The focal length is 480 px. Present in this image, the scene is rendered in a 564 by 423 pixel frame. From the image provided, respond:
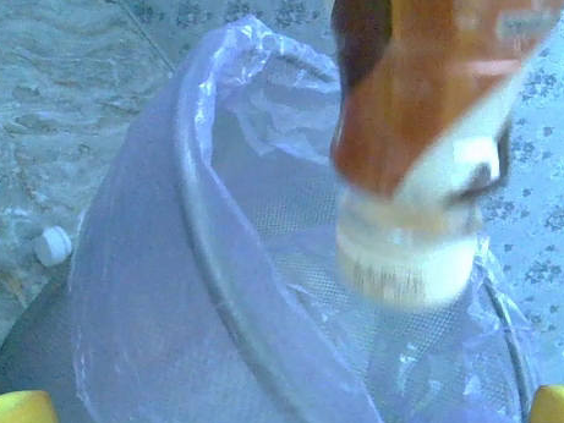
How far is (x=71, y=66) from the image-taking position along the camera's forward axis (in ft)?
1.857

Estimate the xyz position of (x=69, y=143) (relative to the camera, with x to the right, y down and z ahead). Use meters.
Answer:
(-0.222, -0.071, 0.502)

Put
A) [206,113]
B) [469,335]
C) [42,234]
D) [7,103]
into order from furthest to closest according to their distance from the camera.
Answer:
[7,103], [42,234], [469,335], [206,113]

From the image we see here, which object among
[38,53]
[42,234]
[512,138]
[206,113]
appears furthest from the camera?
[512,138]

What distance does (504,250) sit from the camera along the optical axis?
65.1cm

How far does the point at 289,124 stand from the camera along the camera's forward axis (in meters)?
0.322

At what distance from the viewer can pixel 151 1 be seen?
784 mm

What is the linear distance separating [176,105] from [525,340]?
26.7cm

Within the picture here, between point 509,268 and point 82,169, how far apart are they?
55.7cm

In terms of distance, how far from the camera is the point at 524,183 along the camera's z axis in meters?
0.616

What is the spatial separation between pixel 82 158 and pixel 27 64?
0.122 meters

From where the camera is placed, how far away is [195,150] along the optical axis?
0.517 ft

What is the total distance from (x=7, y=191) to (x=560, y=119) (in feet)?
1.983

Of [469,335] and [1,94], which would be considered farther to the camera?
[1,94]

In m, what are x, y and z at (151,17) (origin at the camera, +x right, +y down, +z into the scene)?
(-0.213, -0.315, 0.794)

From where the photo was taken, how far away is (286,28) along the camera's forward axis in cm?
70.7

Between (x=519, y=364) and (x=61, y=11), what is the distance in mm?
629

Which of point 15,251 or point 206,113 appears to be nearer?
point 206,113

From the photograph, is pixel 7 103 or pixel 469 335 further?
pixel 7 103

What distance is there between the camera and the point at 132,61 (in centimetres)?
65.6

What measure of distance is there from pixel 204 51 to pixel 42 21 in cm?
47.2

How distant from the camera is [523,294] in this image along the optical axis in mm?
659

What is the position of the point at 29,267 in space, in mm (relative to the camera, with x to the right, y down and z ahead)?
(-212, 47, 400)
